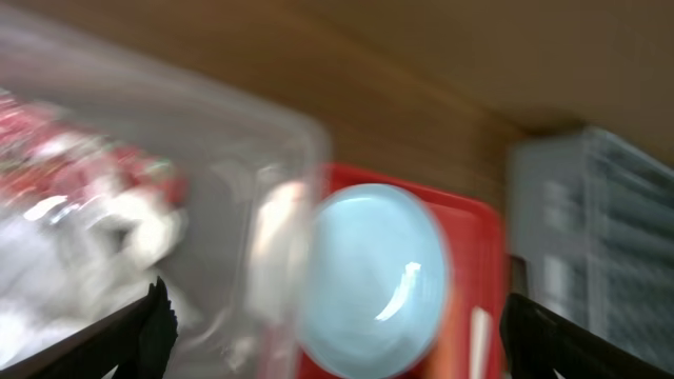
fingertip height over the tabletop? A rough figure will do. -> 0.21m
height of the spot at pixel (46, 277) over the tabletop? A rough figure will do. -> 0.03m
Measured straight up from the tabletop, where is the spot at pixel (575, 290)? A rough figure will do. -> 0.07m
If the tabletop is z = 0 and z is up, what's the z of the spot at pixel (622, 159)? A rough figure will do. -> 0.09m
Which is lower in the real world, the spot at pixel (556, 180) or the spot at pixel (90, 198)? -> the spot at pixel (90, 198)
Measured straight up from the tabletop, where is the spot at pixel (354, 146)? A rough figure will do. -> 0.00m
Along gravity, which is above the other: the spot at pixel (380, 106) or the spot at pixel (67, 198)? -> the spot at pixel (67, 198)
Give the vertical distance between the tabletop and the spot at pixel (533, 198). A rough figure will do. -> 0.02m
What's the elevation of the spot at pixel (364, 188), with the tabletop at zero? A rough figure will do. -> 0.02m
